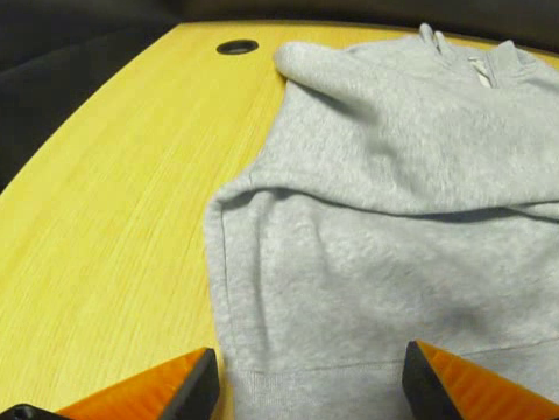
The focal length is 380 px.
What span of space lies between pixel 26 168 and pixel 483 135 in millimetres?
378

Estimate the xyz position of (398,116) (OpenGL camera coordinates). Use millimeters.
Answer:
(79, 71, -233)

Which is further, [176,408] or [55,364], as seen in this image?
[55,364]

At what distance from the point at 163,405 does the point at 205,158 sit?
20.4 centimetres

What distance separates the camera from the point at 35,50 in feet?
1.440

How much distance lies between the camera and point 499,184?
20.0 cm

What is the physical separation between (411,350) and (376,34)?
1.530 feet

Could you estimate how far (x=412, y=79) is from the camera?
0.264 m

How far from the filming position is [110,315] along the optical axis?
0.592 feet

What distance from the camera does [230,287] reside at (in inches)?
7.25

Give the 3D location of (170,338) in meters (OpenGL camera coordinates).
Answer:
(-0.055, -0.073, -0.170)

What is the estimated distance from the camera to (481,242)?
0.618 feet

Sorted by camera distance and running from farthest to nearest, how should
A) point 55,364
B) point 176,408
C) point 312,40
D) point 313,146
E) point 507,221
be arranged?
point 312,40 > point 313,146 > point 507,221 > point 55,364 > point 176,408

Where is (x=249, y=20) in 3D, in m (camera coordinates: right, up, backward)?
(-0.052, 0.327, -0.503)

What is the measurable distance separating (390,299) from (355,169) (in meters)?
0.099

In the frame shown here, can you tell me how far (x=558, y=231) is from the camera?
18.6cm

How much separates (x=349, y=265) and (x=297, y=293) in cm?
3.2

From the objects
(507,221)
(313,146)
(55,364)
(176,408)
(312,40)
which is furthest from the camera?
(312,40)

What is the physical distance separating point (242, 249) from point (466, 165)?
14.8 cm

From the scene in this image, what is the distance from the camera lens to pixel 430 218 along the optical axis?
0.676ft

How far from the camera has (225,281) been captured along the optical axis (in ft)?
0.614

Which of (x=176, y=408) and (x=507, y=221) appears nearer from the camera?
(x=176, y=408)

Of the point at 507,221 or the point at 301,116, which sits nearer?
the point at 507,221
